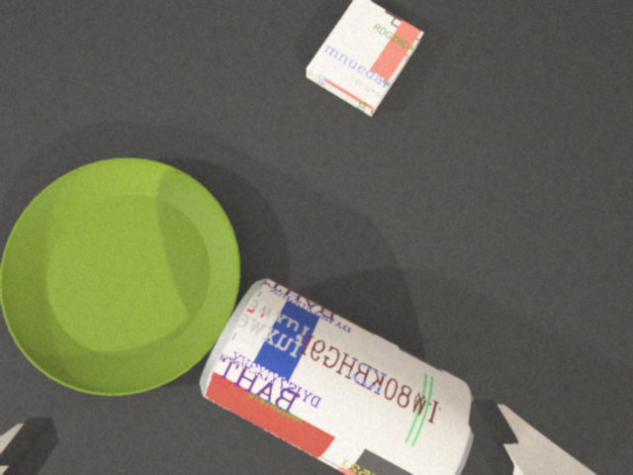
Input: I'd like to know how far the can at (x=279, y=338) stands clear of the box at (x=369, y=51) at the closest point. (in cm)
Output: 12.3 centimetres.
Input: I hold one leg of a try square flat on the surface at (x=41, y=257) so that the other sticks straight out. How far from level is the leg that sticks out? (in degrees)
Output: 66 degrees.
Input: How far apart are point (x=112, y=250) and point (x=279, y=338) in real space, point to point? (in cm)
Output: 12.7 centimetres.
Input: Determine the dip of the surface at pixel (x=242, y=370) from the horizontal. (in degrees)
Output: 14 degrees.
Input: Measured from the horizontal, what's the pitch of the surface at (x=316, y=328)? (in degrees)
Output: 44 degrees.
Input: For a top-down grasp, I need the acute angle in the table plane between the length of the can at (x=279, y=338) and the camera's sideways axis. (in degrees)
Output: 28 degrees.
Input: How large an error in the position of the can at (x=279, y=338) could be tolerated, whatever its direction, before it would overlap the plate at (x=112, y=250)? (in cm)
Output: 0.6 centimetres.
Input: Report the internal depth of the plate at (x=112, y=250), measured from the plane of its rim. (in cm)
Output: 1.2 centimetres.
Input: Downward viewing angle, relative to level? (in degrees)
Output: 81 degrees.
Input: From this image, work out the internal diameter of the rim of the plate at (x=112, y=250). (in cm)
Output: 13.0 centimetres.
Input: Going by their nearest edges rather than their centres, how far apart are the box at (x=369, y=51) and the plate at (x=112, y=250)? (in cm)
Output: 9.7 centimetres.
